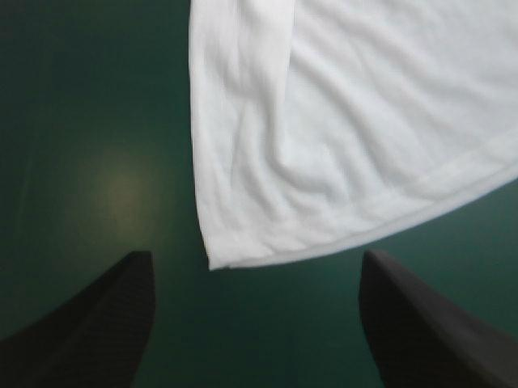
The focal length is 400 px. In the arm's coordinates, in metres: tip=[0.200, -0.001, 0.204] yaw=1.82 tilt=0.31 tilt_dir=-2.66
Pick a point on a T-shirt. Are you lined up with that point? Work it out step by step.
T-shirt: pixel (348, 121)
Going straight down, the gripper lands at: (273, 208)
Gap right in the image ≈ 0.048 m
Gap up in the image ≈ 0.054 m
Image right, in the arm's axes = (cos(yaw), sin(yaw)) = (cos(1.82), sin(1.82)) = (-0.247, 0.969)
Image up, in the arm's axes = (-sin(yaw), cos(yaw)) = (-0.969, -0.247)
Move = gap right * image right + gap up * image up = 0.048 * (-0.247, 0.969) + 0.054 * (-0.969, -0.247) = (-0.064, 0.033) m
Goal = tip + move = (0.200, -0.001) + (-0.064, 0.033) = (0.136, 0.032) m
Length of the move = sqrt((-0.064)^2 + 0.033^2) = 0.072 m
Lined up (within 0.02 m)? 0.072 >= 0.02, so no
